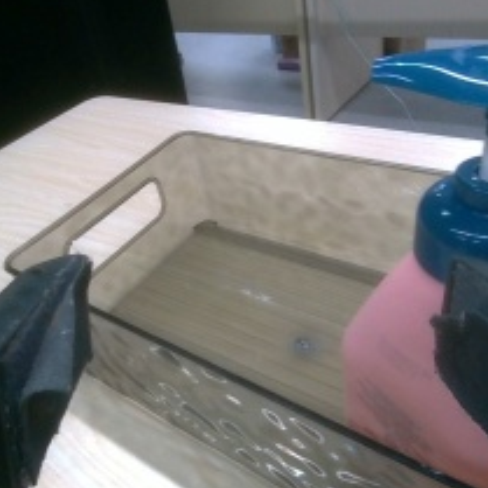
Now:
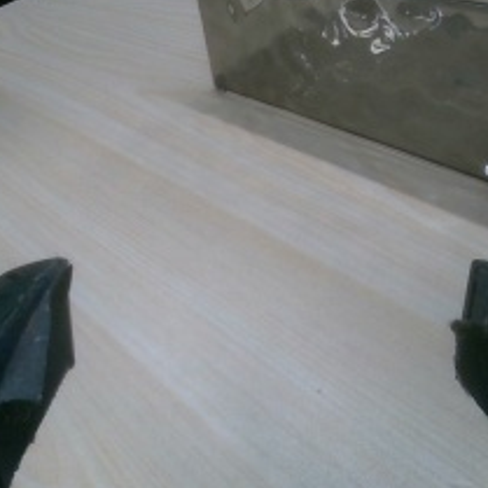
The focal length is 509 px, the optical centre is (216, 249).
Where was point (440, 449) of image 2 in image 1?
out of view
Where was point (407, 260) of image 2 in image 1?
out of view
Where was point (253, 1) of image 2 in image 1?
hidden
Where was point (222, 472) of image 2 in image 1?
out of view
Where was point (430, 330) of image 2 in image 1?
out of view
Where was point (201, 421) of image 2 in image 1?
out of view
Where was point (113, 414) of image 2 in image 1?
out of view
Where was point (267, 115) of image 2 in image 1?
[112, 400]
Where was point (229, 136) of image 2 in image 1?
[71, 435]
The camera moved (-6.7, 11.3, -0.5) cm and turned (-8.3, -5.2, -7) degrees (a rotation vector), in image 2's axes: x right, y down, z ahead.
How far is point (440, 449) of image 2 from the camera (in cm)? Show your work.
Match in image 1: out of view, so can't triangulate
Depth ~ 15.5 cm
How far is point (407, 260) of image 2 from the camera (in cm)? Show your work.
Match in image 1: out of view, so can't triangulate
Depth ~ 20.6 cm
